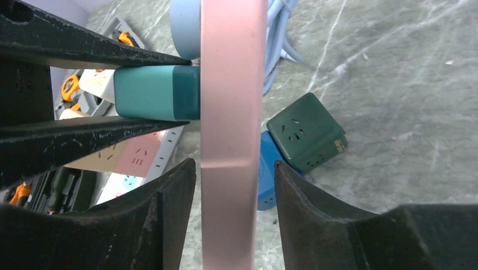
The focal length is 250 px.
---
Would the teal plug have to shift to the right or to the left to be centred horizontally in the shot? Right
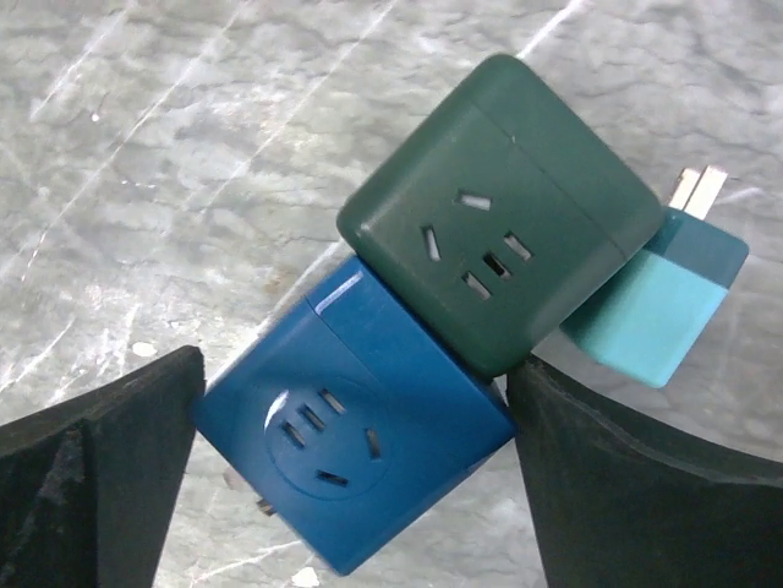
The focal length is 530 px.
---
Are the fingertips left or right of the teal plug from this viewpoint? Left
